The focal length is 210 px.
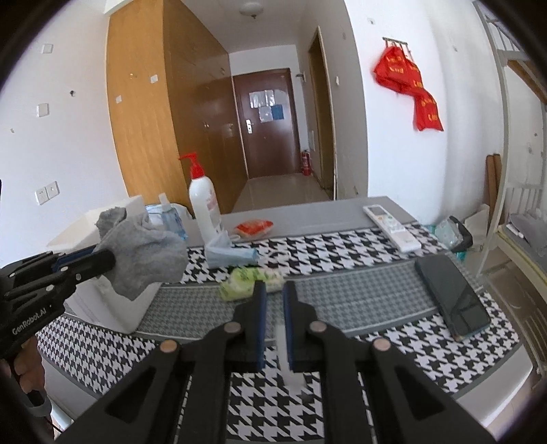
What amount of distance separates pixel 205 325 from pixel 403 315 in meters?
0.264

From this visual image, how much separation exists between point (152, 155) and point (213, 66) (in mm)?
1689

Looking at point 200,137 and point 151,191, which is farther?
point 200,137

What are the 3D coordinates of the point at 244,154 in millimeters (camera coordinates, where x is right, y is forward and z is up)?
(-548, 3671, 1435)

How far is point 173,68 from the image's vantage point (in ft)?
3.535

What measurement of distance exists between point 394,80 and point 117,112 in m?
1.949

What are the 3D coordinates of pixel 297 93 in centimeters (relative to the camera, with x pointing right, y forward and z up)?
(41.2, 309.4, 246.2)

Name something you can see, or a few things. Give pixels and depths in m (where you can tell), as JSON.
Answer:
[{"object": "green wipes packet", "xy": [240, 279], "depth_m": 0.273}, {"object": "dark phone", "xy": [450, 297]}]

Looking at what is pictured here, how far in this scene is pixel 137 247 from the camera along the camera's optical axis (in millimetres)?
143

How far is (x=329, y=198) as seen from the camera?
2567 millimetres

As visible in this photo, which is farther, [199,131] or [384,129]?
[199,131]

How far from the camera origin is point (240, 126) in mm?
3420

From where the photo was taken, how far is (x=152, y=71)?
0.963 metres

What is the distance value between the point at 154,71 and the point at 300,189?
2407 millimetres

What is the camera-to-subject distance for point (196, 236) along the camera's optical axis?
0.490 meters

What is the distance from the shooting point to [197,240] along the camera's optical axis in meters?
0.466

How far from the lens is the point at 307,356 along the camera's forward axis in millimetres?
67

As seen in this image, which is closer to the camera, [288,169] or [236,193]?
[236,193]
